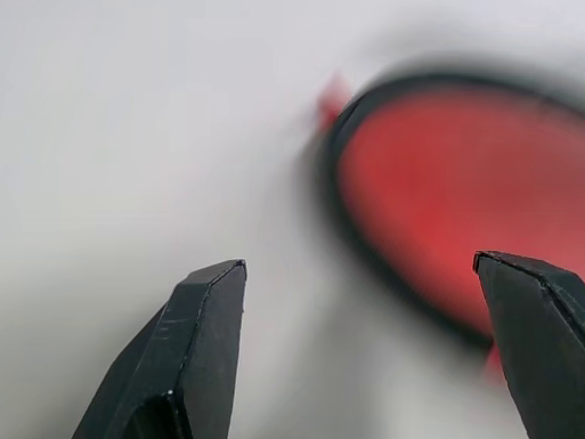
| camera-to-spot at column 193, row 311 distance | 7 cm. |
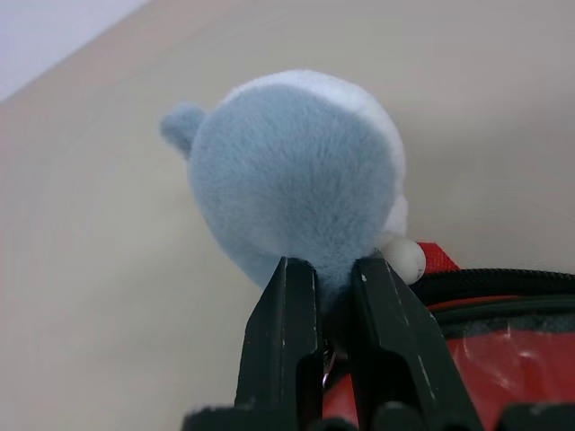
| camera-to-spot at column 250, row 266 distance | 9 cm. |
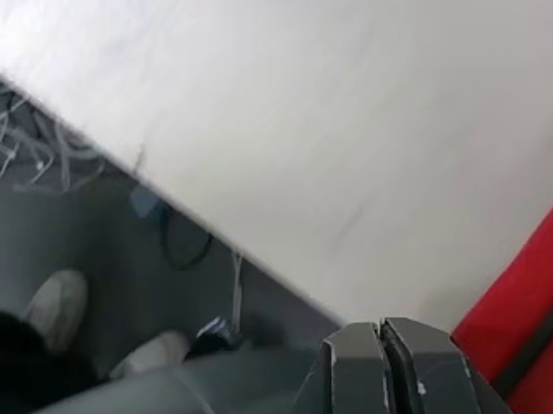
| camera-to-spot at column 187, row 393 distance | 42 cm. |
